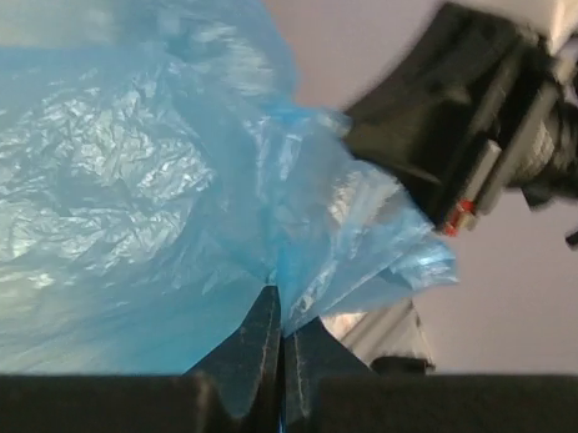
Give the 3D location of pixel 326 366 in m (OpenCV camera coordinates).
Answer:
(0.006, 0.024, 0.087)

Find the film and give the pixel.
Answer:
[74,167]

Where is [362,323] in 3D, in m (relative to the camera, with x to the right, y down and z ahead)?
(0.105, 0.153, 0.763)

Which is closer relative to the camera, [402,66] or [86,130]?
[86,130]

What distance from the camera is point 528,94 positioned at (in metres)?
0.24

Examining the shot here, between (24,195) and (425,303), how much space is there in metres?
0.75

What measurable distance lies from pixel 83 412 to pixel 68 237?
199mm

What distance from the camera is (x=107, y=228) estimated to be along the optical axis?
21.5 cm

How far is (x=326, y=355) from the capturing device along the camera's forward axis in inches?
3.64

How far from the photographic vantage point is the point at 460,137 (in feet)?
0.81

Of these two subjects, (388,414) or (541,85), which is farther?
(541,85)

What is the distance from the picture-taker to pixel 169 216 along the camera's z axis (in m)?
0.21

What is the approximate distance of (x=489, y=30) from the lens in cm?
23.6

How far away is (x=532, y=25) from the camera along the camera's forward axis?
0.24 metres

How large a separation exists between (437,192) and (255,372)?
0.19 m

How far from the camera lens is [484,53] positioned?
0.23 meters

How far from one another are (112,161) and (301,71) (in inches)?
26.84

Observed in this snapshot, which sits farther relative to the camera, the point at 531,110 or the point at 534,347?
the point at 534,347
